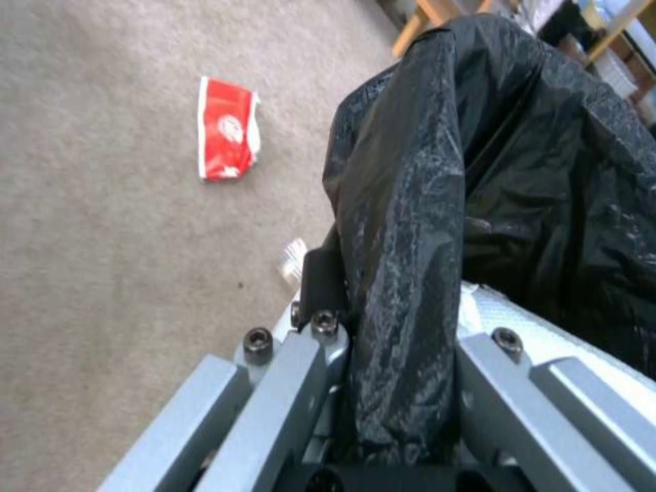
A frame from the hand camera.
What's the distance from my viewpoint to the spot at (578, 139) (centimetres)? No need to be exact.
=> Estimated at 17 cm.
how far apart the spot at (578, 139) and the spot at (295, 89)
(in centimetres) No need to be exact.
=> Best guess: 64 cm.
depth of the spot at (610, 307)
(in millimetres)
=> Roughly 198 mm.
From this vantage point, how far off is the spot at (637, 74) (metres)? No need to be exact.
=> Around 2.43 m.
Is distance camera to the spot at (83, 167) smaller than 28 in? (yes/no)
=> Yes.
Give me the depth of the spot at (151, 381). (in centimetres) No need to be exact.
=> Its depth is about 38 cm.
